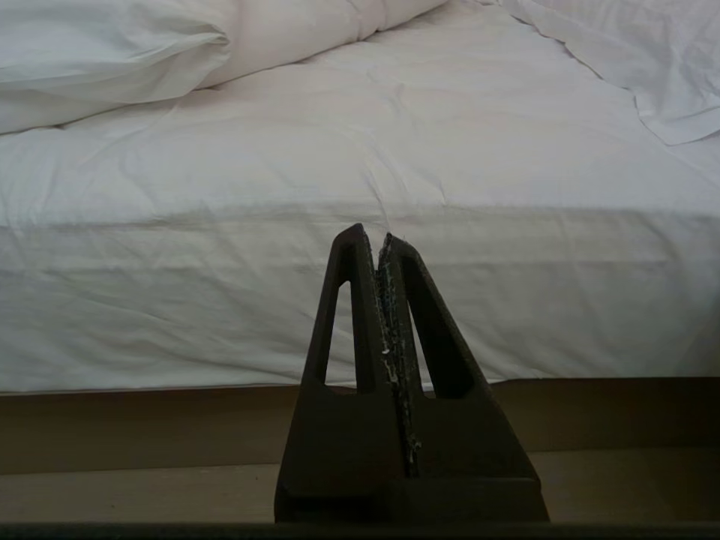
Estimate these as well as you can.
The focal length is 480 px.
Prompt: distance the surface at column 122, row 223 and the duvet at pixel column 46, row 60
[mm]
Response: About 197 mm

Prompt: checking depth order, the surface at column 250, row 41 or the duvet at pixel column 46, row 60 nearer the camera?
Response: The duvet at pixel column 46, row 60

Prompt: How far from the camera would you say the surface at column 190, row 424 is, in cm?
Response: About 78.6 cm

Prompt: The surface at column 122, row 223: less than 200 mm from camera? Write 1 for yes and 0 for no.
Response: 0

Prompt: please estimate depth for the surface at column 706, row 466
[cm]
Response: About 85.8 cm

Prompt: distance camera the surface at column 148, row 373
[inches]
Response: About 21.9 in

